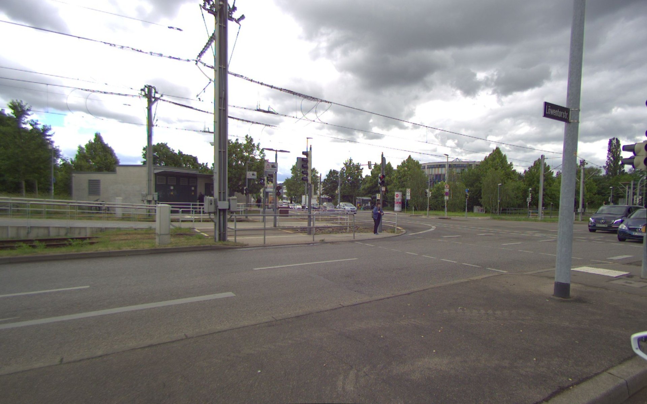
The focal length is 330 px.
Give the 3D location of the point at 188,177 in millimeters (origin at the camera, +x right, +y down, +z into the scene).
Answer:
(-12767, -2391, 30817)

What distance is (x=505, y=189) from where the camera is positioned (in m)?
54.4

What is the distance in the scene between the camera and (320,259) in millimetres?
8449

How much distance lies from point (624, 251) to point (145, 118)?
25282 mm

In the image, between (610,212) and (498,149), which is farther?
(498,149)

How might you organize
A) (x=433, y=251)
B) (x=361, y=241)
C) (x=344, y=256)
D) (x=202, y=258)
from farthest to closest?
(x=361, y=241) → (x=433, y=251) → (x=344, y=256) → (x=202, y=258)

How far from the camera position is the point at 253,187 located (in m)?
32.3

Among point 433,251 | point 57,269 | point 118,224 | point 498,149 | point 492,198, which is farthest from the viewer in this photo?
point 498,149

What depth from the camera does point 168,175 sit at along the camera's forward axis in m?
28.5

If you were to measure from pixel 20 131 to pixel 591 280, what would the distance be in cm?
3579

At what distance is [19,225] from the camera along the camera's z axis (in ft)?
41.6

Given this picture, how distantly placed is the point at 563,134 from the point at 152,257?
874cm

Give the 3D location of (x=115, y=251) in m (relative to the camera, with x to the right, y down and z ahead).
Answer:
(-5.49, 1.19, 8.64)

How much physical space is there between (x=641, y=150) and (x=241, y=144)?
2986 centimetres

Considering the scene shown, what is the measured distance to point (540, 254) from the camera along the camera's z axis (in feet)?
33.3

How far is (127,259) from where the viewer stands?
790 cm

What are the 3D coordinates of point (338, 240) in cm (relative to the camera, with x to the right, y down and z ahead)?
(48, 129, 1250)

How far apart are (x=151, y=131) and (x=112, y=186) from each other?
8.81 meters

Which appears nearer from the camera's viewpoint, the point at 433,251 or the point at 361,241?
the point at 433,251

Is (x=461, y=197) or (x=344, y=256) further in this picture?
(x=461, y=197)

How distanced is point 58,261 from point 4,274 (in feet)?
4.14

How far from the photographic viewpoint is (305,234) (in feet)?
45.7

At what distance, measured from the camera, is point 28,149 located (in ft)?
79.8
